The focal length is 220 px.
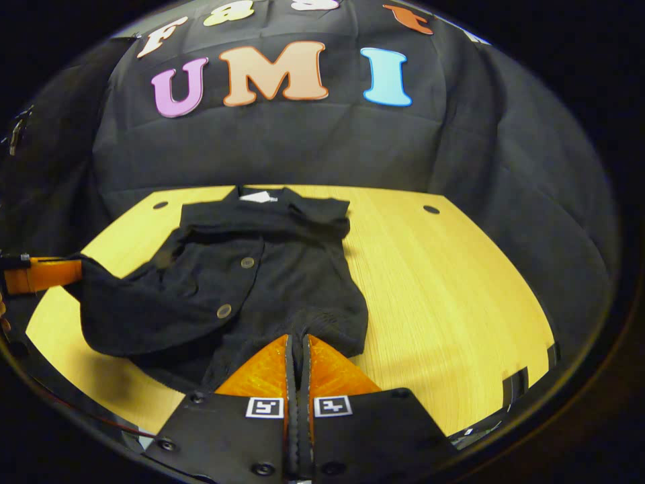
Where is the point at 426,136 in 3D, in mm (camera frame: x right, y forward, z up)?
(380, 638, 426)

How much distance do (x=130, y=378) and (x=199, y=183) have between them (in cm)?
78.2

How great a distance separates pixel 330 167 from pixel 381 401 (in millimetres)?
751

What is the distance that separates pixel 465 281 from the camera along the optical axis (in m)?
0.312

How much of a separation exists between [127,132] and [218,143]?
17.32 inches

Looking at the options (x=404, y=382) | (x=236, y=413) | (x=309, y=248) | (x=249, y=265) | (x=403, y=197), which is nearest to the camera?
(x=236, y=413)

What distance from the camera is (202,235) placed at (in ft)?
1.070

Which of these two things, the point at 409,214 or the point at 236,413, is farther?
the point at 409,214

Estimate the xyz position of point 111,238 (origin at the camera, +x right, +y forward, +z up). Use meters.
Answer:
(-0.500, 0.352, 0.027)

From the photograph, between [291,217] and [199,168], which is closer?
[291,217]

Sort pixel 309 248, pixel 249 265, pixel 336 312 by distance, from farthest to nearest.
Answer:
1. pixel 309 248
2. pixel 249 265
3. pixel 336 312

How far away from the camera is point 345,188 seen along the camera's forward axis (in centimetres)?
61.6

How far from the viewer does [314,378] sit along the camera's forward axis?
86 mm

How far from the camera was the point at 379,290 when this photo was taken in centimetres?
29.3

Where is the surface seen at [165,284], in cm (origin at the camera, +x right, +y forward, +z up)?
(-22.2, 25.2, -6.4)

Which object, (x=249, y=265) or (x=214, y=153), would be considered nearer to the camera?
(x=249, y=265)

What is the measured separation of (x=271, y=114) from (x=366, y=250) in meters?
0.592

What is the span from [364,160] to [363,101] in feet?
0.780

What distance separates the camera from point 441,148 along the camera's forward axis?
0.660 meters

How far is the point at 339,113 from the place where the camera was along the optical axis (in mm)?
609

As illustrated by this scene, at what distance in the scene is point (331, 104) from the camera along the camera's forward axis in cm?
59.0

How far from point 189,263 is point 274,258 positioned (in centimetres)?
13.1

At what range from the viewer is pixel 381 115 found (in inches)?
23.93
